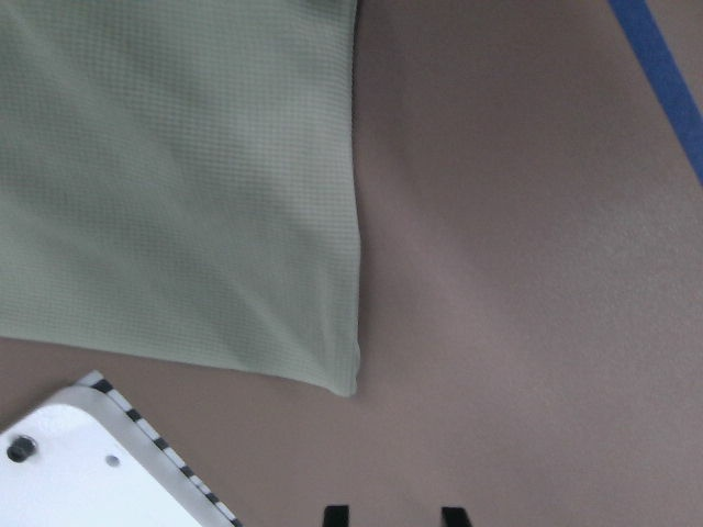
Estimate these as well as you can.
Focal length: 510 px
How much extra distance from the camera does the spot at column 44, row 387 have compared with the spot at column 436, row 165, in mm? A rough figure will do. Digits only.
41
